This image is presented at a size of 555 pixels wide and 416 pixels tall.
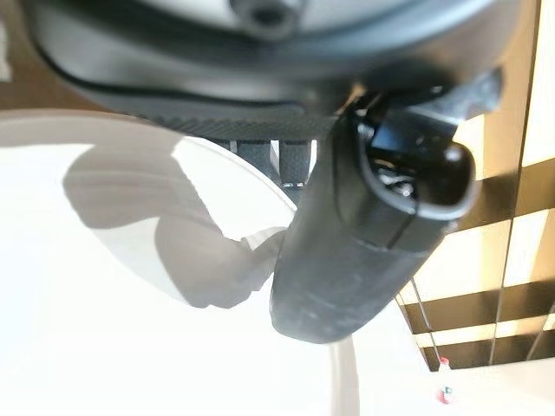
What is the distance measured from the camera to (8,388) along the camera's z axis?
0.242ft

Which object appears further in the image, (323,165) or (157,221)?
(157,221)

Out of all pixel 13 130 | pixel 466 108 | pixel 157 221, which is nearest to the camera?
pixel 466 108

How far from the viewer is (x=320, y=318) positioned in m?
0.08

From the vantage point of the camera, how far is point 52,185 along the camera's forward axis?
0.08 m

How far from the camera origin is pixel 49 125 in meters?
0.08

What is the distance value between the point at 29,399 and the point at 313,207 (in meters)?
0.10

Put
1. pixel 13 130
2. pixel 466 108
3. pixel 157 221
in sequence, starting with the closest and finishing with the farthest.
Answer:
pixel 466 108 → pixel 13 130 → pixel 157 221

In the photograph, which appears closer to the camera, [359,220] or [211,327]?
[359,220]

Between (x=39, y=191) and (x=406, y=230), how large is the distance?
106 millimetres

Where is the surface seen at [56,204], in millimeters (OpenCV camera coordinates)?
(-75, -5, 86)

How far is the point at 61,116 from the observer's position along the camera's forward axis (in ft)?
0.26

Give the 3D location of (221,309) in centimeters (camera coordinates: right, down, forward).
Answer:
(-2.8, 3.8, 11.1)

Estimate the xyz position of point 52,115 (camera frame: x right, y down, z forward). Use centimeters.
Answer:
(-7.1, -3.2, 7.9)

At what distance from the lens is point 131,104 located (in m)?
0.06

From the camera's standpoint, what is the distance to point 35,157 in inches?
3.14

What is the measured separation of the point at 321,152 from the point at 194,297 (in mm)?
80

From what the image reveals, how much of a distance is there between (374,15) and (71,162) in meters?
0.10

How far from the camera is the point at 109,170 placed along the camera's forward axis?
0.305 ft

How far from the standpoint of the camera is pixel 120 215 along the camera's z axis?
97mm

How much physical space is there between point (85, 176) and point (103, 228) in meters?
0.02
